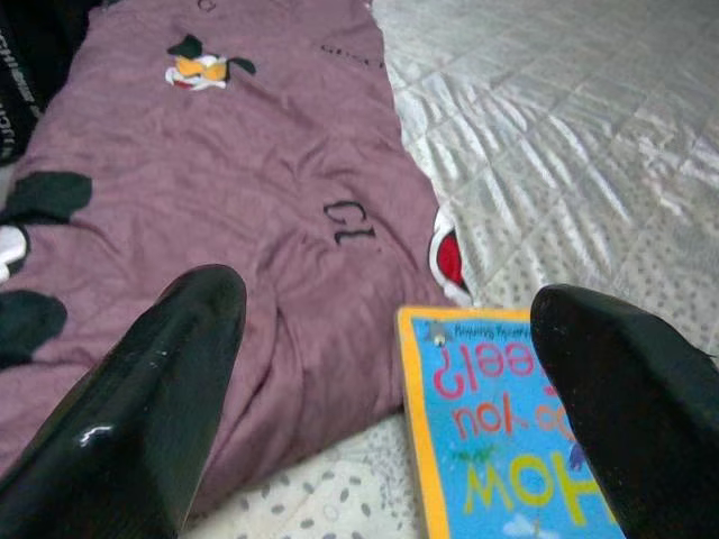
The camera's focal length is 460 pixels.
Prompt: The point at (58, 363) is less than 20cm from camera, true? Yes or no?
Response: no

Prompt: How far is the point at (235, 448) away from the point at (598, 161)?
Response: Just about 57.5cm.

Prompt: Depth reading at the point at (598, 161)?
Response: It's 60.2cm away.

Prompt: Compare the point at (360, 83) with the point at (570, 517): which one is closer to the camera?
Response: Going with the point at (570, 517).

